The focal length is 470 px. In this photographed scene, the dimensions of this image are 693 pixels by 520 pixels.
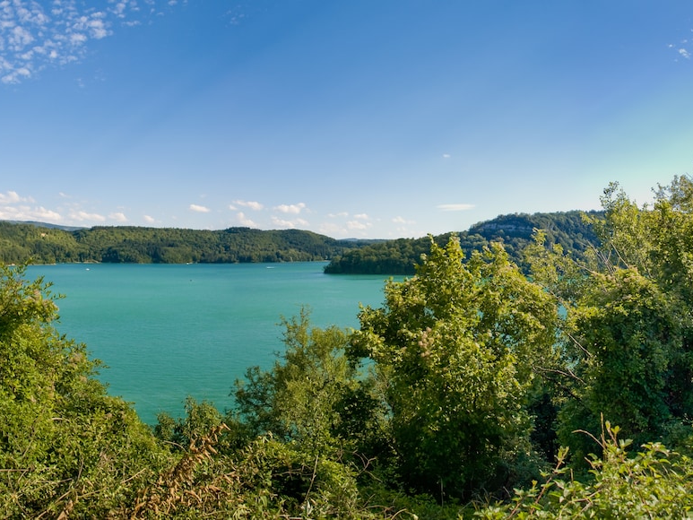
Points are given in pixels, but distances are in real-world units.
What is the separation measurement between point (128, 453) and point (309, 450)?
302 centimetres

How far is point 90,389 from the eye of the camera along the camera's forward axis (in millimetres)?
10765

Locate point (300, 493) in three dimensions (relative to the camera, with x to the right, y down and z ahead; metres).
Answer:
(-0.68, 3.45, 6.95)

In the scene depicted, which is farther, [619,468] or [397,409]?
[397,409]

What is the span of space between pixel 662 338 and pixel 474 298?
3968 mm

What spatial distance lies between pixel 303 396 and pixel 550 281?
11.4m

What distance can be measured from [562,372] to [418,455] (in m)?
5.62

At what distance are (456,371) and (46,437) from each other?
7.57 metres

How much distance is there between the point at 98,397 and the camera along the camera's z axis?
1023 cm

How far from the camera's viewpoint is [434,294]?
12213 millimetres

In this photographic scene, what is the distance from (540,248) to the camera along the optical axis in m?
19.5

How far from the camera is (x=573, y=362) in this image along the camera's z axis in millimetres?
15684

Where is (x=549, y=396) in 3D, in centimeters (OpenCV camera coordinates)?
(656, 445, 1567)

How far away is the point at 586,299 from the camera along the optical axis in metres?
12.8

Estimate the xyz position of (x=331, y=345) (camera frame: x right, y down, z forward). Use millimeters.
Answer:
(-800, 4386, 24112)

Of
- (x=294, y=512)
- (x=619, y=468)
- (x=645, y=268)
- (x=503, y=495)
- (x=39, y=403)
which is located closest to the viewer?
(x=619, y=468)

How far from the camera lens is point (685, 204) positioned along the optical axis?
17.7 meters

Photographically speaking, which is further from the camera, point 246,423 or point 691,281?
point 246,423

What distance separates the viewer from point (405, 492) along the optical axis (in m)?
9.78

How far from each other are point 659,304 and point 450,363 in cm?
457

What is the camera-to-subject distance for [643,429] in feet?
32.6

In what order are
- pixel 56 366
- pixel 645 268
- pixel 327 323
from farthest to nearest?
1. pixel 327 323
2. pixel 645 268
3. pixel 56 366
